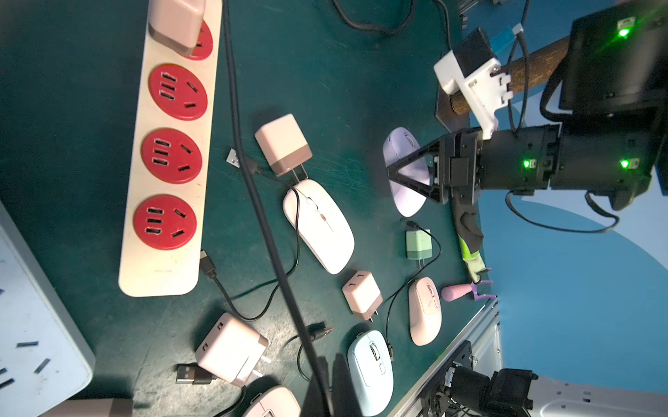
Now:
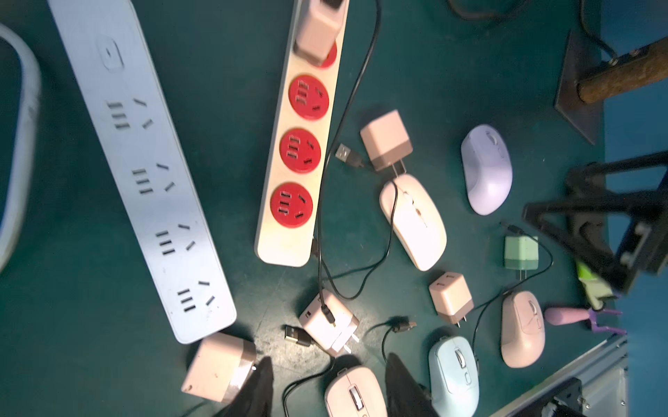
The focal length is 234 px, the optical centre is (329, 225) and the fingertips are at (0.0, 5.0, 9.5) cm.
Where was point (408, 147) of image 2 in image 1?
[307, 151]
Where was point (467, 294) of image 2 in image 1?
[376, 290]
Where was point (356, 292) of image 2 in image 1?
[262, 310]
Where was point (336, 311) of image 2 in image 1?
[238, 337]
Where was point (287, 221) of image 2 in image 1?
[161, 242]
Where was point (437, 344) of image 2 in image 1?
[354, 343]
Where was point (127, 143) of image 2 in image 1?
out of view
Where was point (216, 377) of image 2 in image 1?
out of view
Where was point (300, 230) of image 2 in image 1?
[181, 250]
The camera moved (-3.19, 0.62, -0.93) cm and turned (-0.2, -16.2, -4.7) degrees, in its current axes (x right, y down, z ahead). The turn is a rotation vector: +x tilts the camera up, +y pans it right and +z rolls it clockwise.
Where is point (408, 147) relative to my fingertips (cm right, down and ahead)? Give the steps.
Same point in image 1: (307, 151)
Lens distortion: small
Corrected for the turn = (307, 151) rotated by (0.2, 16.2, 4.7) degrees = (380, 150)
Disparity in x = 380 - 408 = -28 px
Pixels from centre = 380 - 329 = 51 px
Depth = (focal length × move right - pixels from centre × move ahead) / disparity = (234 × (-3.19) - 51 × (-0.93)) / (-28) = (-746.46 - (-47.43)) / (-28) = -699.03 / (-28) = 25.0 cm
Right of the camera ≈ 8.5 cm
Down from the camera ≈ -7.9 cm
From the fingertips = (right, down, depth) - fingertips = (8.5, -7.9, 25.0) - (0.0, 5.0, 9.5) = (8.5, -12.9, 15.5) cm
Between the fingers? no
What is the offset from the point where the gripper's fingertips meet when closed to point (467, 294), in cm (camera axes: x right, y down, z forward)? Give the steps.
Same point in image 1: (376, 290)
Lens distortion: small
Corrected for the turn = (376, 290) rotated by (0.2, 16.2, 4.7) degrees = (445, 303)
Disparity in x = 445 - 467 = -22 px
Pixels from centre = 445 - 329 = 116 px
Depth = (focal length × move right - pixels from centre × move ahead) / disparity = (234 × (-3.19) - 116 × (-0.93)) / (-22) = (-746.46 - (-107.88)) / (-22) = -638.58 / (-22) = 29.0 cm
Right of the camera ≈ 17.2 cm
Down from the camera ≈ 7.9 cm
From the fingertips = (right, down, depth) - fingertips = (17.2, 7.9, 29.0) - (0.0, 5.0, 9.5) = (17.2, 2.9, 19.5) cm
Between the fingers? no
